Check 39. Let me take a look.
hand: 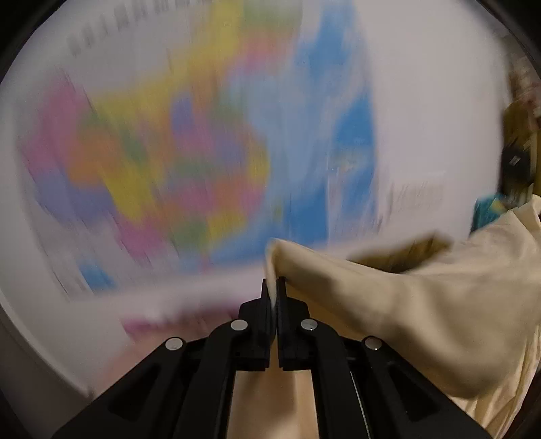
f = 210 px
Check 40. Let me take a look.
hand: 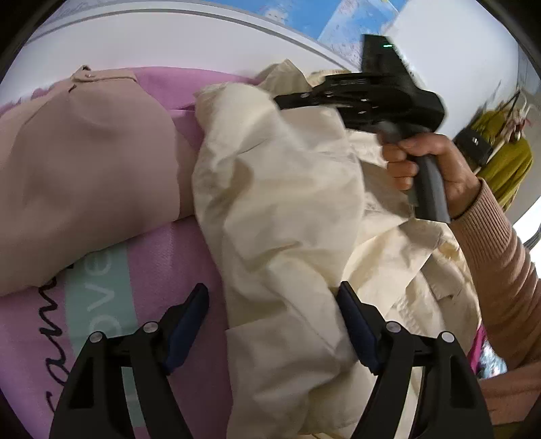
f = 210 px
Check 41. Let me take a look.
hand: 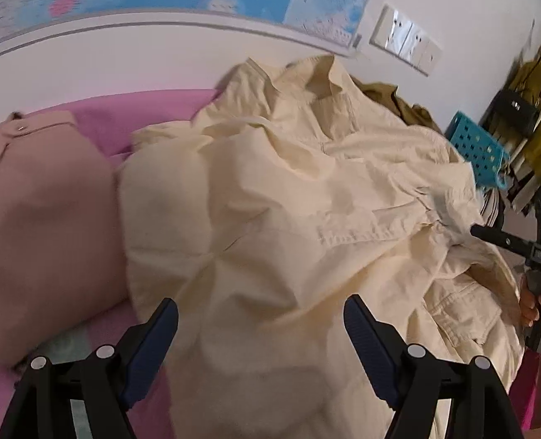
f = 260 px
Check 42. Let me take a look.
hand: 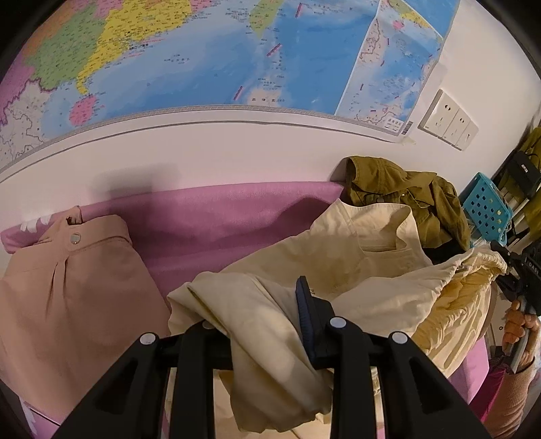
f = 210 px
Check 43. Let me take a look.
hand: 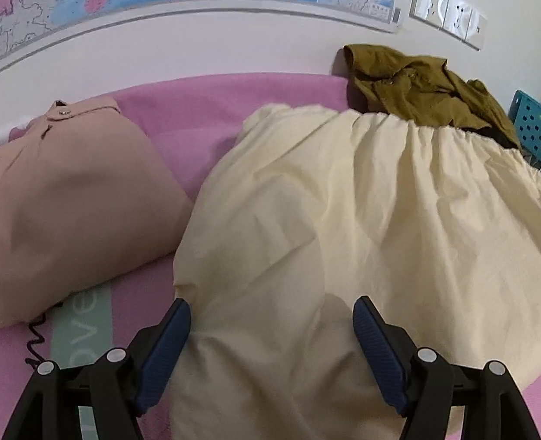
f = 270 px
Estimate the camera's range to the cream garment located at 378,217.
About 158 mm

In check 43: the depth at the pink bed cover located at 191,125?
About 312 mm

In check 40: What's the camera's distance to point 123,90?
About 150 mm

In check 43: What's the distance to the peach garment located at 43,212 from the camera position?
About 130 mm

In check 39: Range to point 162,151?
About 308 mm

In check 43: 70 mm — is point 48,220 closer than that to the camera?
No

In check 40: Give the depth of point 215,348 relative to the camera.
About 118 mm

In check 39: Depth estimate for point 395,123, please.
About 374 mm

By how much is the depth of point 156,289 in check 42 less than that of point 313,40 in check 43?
130 mm

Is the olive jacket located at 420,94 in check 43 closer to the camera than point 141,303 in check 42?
No

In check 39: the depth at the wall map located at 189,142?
About 313 mm

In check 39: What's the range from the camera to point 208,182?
About 352 mm

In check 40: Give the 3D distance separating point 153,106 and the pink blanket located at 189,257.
About 161 mm

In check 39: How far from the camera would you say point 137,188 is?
About 322 mm

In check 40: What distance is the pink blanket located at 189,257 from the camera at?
About 148 mm

